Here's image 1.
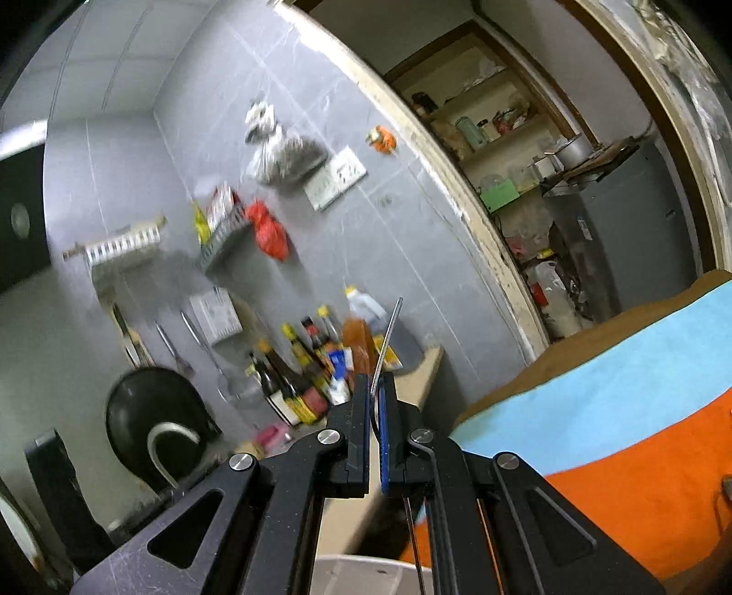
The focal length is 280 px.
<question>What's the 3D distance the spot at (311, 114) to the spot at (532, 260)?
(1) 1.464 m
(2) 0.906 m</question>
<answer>1</answer>
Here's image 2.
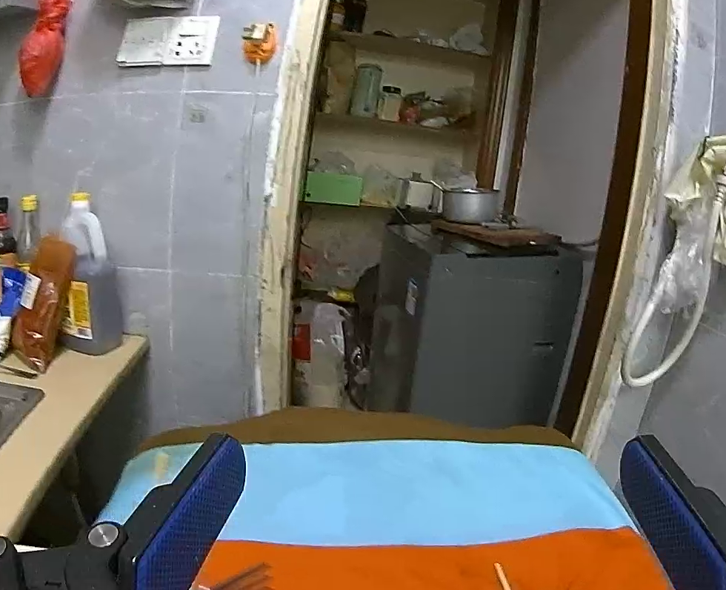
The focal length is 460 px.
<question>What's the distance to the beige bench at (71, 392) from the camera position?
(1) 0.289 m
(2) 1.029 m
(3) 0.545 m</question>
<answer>3</answer>
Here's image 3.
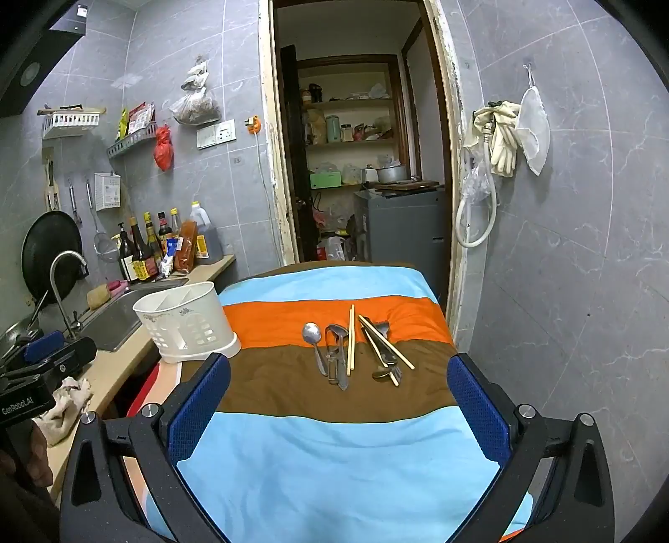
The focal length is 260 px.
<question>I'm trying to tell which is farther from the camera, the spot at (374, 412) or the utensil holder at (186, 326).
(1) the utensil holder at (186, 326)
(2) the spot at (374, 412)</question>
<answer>1</answer>
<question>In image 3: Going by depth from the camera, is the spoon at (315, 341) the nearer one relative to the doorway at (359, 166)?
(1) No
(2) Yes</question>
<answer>2</answer>
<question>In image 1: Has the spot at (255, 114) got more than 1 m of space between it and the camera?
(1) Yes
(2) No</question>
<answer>2</answer>
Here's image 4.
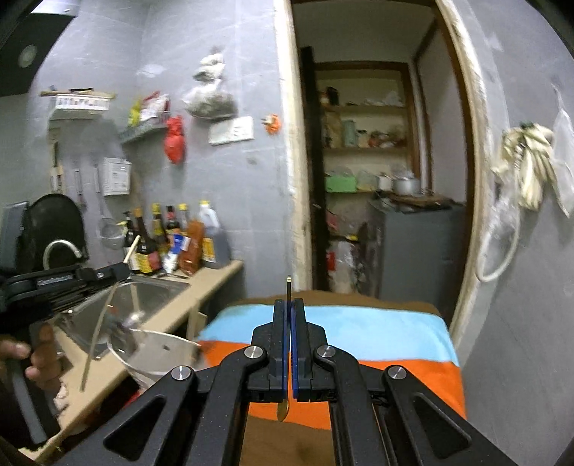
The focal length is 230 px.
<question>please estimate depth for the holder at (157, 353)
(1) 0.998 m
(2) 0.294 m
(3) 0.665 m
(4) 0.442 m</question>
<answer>2</answer>
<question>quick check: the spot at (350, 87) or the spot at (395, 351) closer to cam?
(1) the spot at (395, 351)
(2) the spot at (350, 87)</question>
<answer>1</answer>
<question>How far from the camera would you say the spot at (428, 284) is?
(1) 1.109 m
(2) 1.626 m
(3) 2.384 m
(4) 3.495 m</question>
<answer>1</answer>
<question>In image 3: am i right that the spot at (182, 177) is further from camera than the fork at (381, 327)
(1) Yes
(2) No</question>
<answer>1</answer>
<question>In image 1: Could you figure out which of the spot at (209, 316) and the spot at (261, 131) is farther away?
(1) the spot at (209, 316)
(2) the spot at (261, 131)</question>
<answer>1</answer>
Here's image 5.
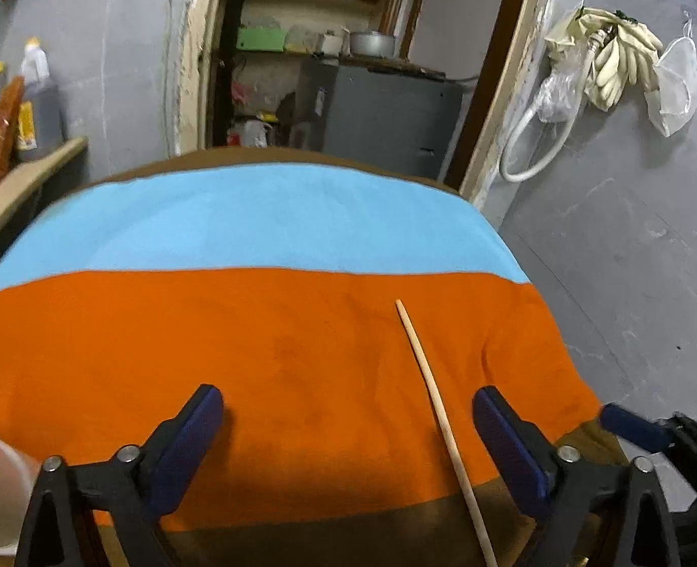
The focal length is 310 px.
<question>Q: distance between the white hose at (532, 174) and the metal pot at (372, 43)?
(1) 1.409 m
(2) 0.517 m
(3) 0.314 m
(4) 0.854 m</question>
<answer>4</answer>
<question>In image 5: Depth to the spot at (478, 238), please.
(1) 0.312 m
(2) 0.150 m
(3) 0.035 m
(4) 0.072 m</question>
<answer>1</answer>
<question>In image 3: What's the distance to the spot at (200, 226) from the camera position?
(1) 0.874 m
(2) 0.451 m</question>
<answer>1</answer>
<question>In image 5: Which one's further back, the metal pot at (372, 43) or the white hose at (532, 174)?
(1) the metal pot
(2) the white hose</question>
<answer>1</answer>
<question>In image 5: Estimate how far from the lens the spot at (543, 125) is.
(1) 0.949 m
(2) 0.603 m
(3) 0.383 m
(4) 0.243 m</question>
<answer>2</answer>
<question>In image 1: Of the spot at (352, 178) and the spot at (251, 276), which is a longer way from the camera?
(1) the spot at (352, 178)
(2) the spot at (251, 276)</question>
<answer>2</answer>
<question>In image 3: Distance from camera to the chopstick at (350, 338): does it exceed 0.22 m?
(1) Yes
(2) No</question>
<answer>1</answer>
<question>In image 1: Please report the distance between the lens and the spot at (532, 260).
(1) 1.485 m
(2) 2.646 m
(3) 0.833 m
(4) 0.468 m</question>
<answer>1</answer>
